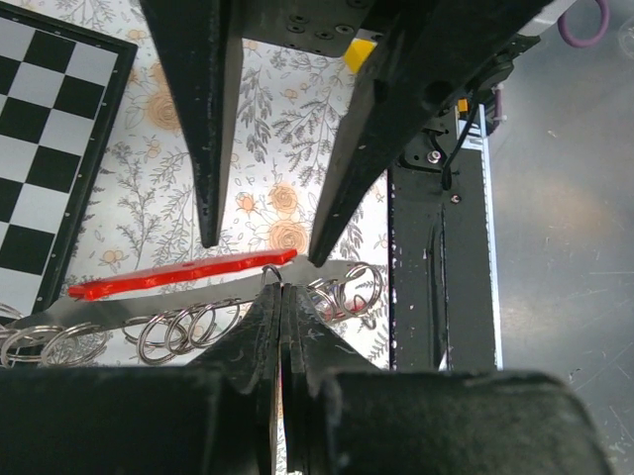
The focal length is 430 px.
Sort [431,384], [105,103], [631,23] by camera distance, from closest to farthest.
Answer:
[431,384] < [105,103] < [631,23]

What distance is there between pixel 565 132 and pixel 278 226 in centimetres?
41.5

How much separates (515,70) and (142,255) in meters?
0.517

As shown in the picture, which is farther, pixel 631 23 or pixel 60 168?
pixel 631 23

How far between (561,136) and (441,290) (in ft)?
0.941

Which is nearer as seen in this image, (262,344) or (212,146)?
(262,344)

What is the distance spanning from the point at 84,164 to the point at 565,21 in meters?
0.663

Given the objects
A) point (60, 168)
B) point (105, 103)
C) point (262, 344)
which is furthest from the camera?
point (105, 103)

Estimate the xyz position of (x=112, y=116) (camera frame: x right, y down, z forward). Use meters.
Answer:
(-0.184, -0.109, 0.372)

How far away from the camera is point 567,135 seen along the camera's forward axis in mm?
574

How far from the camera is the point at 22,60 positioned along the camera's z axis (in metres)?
0.355

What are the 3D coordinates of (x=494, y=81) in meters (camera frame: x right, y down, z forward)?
(0.167, -0.147, 0.411)

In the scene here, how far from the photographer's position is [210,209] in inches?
5.41

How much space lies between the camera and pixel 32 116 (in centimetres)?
34.8

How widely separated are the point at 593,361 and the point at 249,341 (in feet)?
1.774

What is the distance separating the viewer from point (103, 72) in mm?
377

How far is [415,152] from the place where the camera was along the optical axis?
48.2 cm

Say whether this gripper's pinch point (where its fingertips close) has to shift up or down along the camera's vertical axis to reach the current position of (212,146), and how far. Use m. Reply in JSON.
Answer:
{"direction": "up", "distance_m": 0.046}

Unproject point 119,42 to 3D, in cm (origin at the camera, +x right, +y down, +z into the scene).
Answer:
(-18.5, -18.3, 38.7)

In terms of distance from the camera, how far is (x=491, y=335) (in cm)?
46.4

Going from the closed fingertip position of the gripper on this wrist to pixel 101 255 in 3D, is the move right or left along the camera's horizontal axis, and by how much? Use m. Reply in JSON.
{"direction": "left", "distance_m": 0.177}

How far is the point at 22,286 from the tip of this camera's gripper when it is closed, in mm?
278

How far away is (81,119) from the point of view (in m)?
0.361

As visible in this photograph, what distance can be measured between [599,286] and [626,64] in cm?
35.2

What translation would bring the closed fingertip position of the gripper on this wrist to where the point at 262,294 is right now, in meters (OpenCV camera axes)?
(-0.006, -0.003, -0.020)

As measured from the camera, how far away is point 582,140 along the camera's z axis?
22.89 inches

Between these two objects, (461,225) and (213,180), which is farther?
(461,225)
